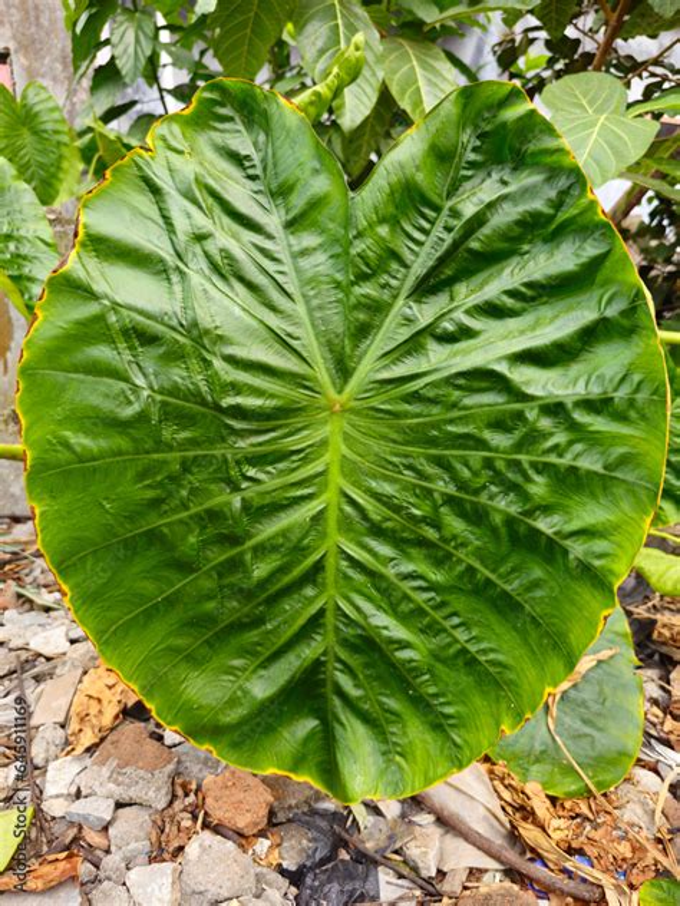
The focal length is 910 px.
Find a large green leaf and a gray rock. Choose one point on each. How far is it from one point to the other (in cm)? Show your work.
Large green leaf: at (346, 430), depth ≈ 62.2 cm
Gray rock: at (215, 870), depth ≈ 67.7 cm
Difference in the image plane ≈ 33.9 cm
Depth difference = 67.7 - 62.2 = 5.5 cm
Straight-line distance = √(difference in the image plane² + depth difference²) = √(33.9² + 5.5²) = 34.3 cm
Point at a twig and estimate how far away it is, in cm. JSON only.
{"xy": [512, 856], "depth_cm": 71.8}
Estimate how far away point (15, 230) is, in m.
0.843
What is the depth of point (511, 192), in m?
0.587
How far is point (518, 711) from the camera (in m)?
0.603
